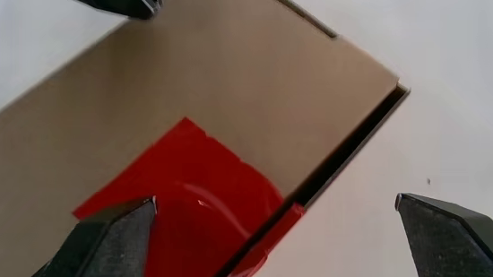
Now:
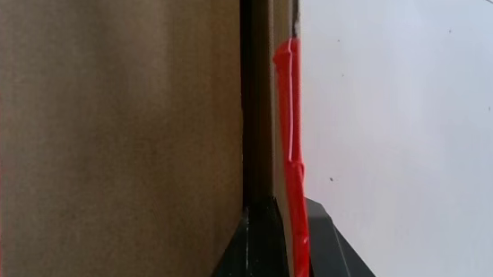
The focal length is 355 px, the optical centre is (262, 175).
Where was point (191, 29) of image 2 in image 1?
out of view
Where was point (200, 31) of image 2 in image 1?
out of view
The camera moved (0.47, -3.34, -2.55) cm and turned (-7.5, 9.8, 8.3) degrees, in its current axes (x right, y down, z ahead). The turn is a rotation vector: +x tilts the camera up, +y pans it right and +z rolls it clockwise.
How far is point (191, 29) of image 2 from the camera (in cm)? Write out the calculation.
In image 1: out of view, so can't triangulate
Depth by eye ≈ 10.6 cm
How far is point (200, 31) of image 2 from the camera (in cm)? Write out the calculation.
In image 1: out of view, so can't triangulate
Depth by eye ≈ 10.7 cm
